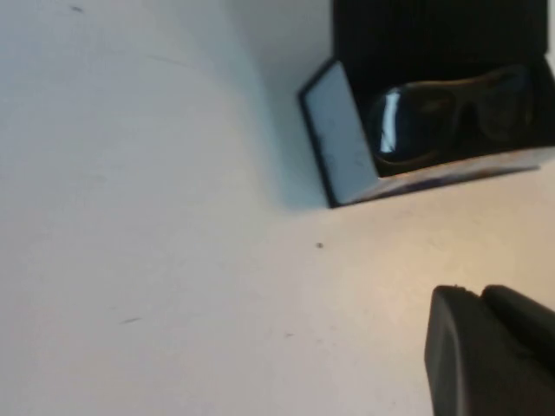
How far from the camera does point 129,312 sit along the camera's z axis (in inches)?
8.97

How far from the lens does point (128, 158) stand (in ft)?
0.806

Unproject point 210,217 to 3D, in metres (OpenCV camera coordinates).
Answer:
(-0.031, 0.001, 0.254)

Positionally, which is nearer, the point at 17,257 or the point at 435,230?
the point at 17,257

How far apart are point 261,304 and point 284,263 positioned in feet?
0.080

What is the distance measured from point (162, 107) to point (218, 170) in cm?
4.1

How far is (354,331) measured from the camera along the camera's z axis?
0.266 m

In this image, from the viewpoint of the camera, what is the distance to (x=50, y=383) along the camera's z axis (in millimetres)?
207

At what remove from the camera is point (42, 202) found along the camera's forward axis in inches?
8.86

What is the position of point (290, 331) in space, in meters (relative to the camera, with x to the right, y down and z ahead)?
(0.008, 0.056, 0.253)

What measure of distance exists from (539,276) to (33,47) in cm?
31.0

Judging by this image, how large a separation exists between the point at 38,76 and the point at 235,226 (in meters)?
0.114

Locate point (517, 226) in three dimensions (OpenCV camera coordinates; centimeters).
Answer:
(15.3, 0.7, 33.2)

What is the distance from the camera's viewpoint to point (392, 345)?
271 millimetres

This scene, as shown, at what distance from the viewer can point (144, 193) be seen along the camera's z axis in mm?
243

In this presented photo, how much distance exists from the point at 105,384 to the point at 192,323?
0.044 m

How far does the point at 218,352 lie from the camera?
23.7 cm

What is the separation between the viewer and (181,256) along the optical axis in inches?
9.63

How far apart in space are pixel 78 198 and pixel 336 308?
134 millimetres

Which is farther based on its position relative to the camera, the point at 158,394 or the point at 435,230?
the point at 435,230
